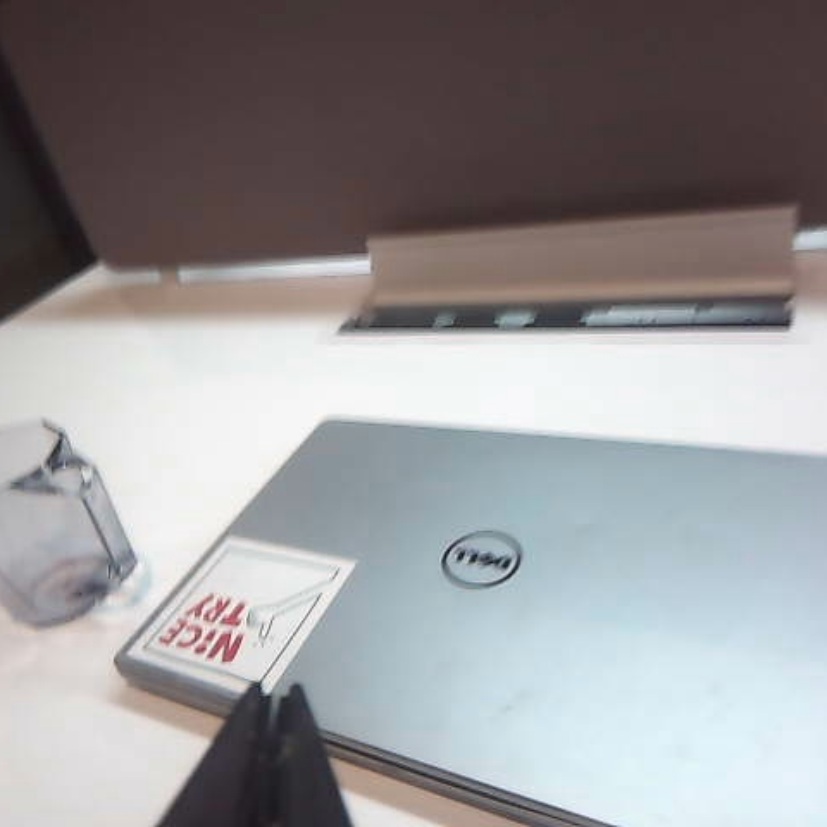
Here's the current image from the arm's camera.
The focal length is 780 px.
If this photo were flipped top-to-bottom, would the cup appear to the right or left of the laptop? Left
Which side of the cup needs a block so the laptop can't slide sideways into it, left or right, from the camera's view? Right
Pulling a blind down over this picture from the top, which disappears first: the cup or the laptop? The cup
